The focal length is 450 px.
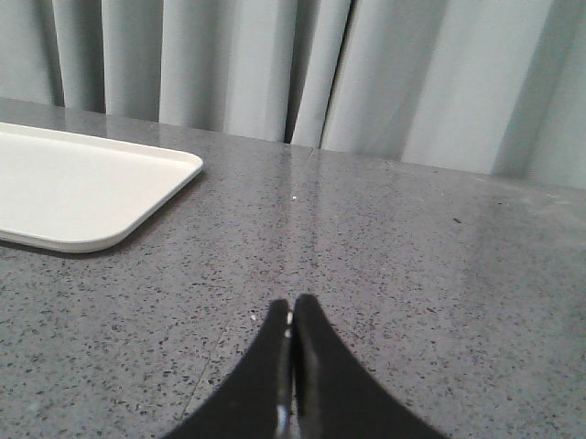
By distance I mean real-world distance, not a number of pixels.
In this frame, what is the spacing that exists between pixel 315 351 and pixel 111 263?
25.1 centimetres

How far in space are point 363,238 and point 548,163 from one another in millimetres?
376

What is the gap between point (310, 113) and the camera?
0.618 m

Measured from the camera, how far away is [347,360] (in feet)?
0.271

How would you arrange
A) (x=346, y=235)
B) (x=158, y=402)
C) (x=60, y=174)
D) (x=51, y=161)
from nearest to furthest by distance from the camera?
(x=158, y=402) < (x=346, y=235) < (x=60, y=174) < (x=51, y=161)

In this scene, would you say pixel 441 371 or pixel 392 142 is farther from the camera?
pixel 392 142

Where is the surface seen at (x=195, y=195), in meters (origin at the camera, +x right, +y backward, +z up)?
(-0.096, -0.426, 0.014)

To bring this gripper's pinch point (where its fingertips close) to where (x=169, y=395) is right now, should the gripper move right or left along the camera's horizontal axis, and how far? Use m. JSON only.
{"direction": "left", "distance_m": 0.058}

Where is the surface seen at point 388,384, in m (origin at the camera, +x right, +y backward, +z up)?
(0.046, -0.226, -0.088)

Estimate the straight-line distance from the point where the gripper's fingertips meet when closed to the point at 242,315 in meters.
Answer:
0.155

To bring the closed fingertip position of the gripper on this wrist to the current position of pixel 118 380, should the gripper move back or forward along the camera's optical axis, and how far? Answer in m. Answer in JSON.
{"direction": "forward", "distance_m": 0.093}

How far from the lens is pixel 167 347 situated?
9.19 inches

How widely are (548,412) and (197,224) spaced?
0.267 metres

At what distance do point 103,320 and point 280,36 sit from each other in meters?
0.454

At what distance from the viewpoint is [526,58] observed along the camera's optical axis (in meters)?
0.538

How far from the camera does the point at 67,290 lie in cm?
27.0

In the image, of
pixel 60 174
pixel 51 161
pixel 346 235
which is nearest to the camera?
pixel 346 235

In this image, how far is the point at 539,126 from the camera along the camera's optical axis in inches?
23.58

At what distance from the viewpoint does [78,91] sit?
26.65 inches

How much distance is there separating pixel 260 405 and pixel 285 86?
0.586 m

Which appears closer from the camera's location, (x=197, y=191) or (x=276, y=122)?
(x=197, y=191)

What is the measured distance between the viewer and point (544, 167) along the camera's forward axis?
61.3cm

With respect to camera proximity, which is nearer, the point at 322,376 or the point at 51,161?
the point at 322,376

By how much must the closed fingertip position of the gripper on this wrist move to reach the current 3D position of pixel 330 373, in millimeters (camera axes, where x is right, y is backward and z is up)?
(5, 39, 3)

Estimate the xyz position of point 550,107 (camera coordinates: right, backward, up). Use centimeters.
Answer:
(32.9, -58.6, 13.2)

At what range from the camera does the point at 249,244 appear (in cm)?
34.6

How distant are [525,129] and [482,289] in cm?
35.9
